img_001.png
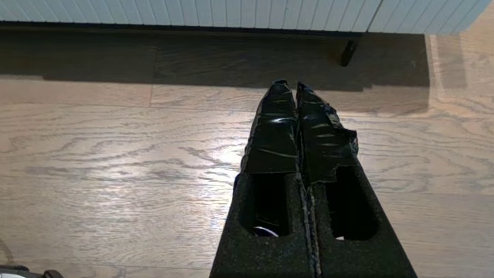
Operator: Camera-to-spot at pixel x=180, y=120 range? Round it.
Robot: Roughly 74 cm.
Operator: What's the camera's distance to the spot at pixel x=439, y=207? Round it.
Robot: 69 cm, roughly.
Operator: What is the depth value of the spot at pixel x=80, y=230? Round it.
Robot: The spot at pixel x=80, y=230 sits about 68 cm away.
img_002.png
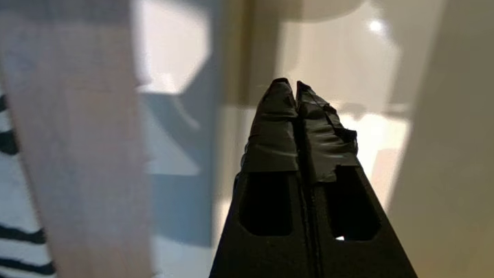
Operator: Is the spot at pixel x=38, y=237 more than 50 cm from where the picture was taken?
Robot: yes
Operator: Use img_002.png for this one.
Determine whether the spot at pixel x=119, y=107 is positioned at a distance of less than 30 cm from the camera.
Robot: no
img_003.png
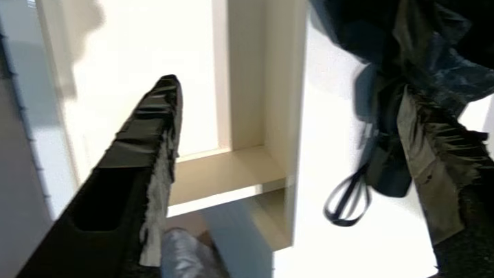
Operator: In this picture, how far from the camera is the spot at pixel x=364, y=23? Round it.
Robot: The spot at pixel x=364, y=23 sits about 28 cm away.
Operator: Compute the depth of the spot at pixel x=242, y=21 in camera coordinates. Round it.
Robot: 40 cm, roughly.
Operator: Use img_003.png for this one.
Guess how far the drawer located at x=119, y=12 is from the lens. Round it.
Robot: Somewhere near 36 cm.
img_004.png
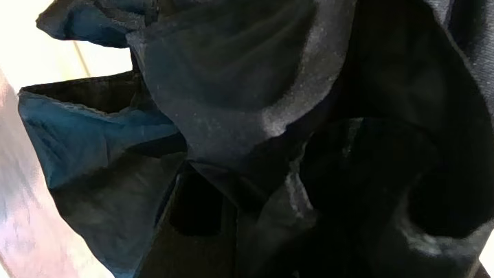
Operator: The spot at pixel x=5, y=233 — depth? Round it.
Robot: Its depth is about 62 cm.
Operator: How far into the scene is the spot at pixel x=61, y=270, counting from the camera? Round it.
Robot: Approximately 66 cm.
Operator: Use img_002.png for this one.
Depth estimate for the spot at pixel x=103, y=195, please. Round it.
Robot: About 67 cm from the camera.
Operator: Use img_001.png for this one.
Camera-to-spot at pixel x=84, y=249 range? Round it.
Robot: Roughly 67 cm.
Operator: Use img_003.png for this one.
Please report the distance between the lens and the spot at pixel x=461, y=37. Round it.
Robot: Roughly 23 cm.
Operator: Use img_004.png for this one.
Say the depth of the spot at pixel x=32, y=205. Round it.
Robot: Close to 62 cm.
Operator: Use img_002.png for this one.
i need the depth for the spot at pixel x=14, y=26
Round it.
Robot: 53 cm or so.
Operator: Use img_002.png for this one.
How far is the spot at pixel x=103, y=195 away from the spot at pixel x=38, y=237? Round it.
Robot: They're about 15 cm apart.
